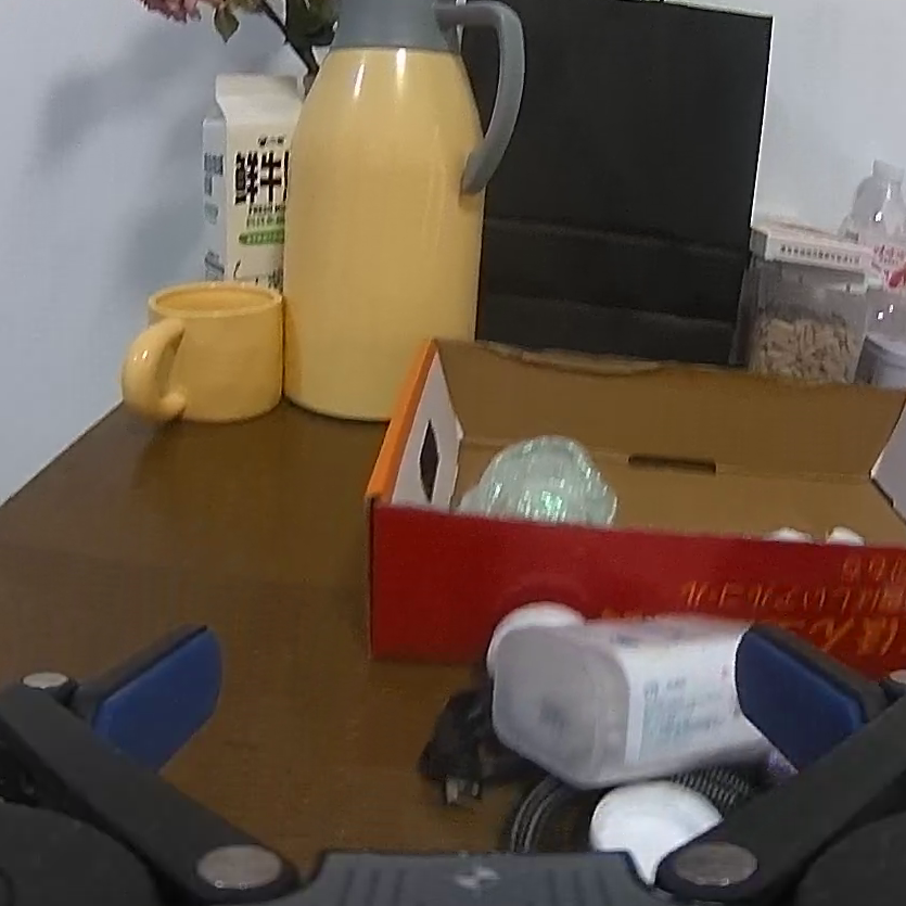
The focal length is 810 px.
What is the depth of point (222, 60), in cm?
70.4
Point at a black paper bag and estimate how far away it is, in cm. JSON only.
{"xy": [620, 193], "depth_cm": 63.0}
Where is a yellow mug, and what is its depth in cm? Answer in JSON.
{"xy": [209, 355], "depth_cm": 50.6}
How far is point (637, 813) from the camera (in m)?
0.224
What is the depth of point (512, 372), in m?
0.497
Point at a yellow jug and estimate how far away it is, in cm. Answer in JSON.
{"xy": [390, 154], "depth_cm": 48.7}
